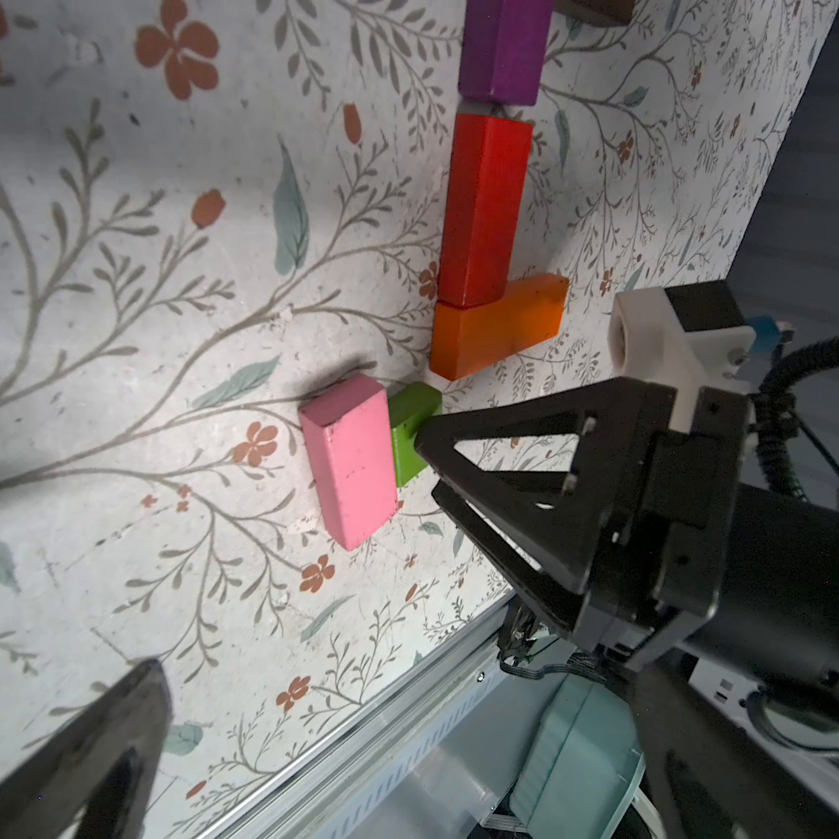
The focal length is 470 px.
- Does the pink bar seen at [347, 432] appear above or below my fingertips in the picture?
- In the picture, the pink bar seen at [347, 432] is above the fingertips.
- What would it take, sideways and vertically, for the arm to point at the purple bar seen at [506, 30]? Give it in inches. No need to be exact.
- 1 inch to the right, 5 inches up.
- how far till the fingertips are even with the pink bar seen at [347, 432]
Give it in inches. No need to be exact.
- 3 inches.
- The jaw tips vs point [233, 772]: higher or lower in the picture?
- The jaw tips are higher in the picture.
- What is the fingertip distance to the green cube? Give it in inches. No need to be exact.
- 4 inches.
